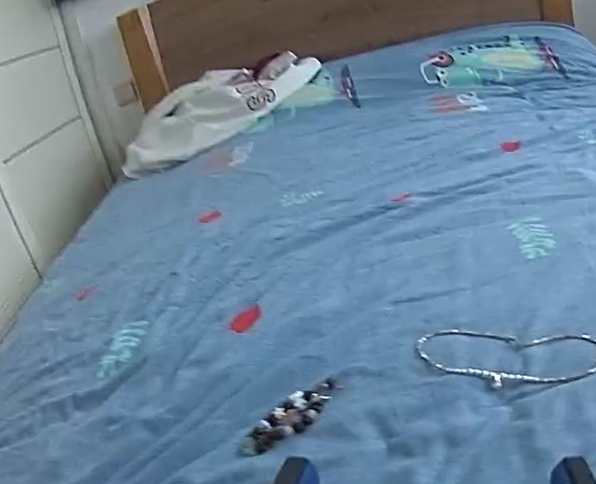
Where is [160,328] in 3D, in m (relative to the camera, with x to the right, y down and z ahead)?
(-0.180, 0.105, 0.673)

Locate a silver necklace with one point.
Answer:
(509, 358)

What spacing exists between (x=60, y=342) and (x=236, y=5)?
4.623ft

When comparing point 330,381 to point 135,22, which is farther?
point 135,22

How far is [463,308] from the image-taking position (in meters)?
0.513

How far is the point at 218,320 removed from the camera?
638 millimetres

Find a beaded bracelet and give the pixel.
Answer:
[291, 417]

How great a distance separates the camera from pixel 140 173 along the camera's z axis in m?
1.473

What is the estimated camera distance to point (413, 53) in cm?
148.3

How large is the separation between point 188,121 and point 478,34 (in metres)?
0.883

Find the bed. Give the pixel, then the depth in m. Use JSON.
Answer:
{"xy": [355, 228], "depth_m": 0.747}

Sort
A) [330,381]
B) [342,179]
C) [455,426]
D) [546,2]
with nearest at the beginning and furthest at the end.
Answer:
[455,426] → [330,381] → [342,179] → [546,2]

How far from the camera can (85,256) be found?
106.2 cm

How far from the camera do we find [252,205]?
964 mm

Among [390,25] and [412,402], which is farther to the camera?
[390,25]

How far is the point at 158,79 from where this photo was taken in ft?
6.257

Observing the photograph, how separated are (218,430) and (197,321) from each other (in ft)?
0.675

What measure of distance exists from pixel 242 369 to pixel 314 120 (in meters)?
0.952

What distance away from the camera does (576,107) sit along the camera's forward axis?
1.022 metres

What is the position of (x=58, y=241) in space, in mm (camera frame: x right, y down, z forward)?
(-807, -29, 1679)
